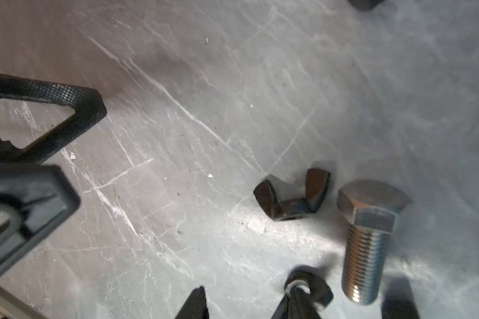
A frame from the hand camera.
Sliding the silver hex bolt located at (366, 241) over to the black wing nut located at (323, 292) would move it in the image in this vertical direction: down.
As viewed by the camera, the gripper fingers sit, relative to the silver hex bolt located at (366, 241), on the left.
Relative to the black wing nut located at (323, 292), the gripper is on the left.
